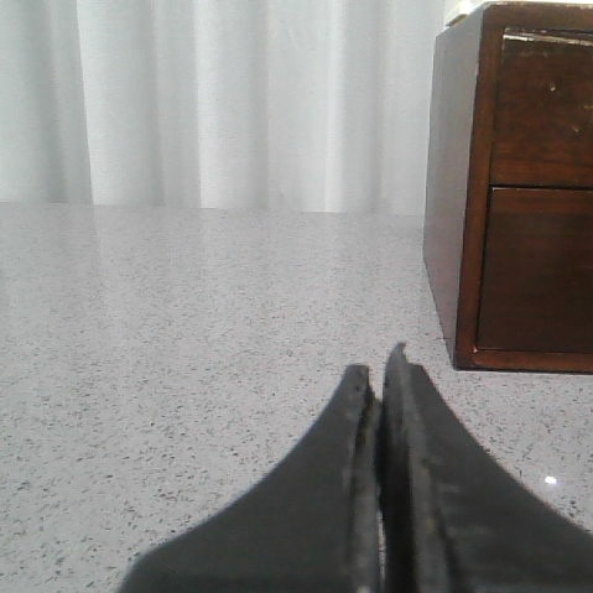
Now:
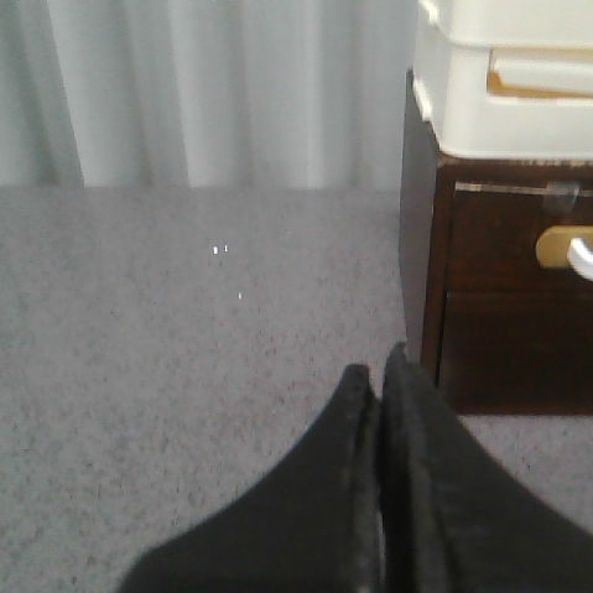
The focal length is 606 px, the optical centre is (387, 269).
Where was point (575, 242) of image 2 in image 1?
out of view
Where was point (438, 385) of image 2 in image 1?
[479, 322]
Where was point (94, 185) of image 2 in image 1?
[102, 204]
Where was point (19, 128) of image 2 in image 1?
[33, 143]
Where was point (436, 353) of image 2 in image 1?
[477, 273]
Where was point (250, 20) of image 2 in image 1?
[276, 35]
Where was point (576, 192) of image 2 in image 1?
out of view
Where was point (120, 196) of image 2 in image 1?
[128, 214]
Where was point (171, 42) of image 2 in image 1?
[195, 56]
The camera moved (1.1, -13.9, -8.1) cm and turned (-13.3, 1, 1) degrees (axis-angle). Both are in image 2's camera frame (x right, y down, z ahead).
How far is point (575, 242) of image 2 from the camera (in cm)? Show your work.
Match in image 1: out of view, so can't triangulate
Estimated depth ≈ 37.4 cm
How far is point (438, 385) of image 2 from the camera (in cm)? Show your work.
Match in image 1: (479, 322)
Lens distortion: small
Without the rotation = (479, 322) rotated by (13.3, -1, -1) degrees = (468, 179)
Parallax in y = 179 - 385 = -206 px
Pixels from centre = 179 - 269 = -90 px
Depth = (focal length * move down - pixels from centre * move ahead) / parallax = (606 * (-13.9) - (-90) * (-8.1)) / (-206) = (-8423.4 - 729) / (-206) = -9152.4 / (-206) = 44.4 cm
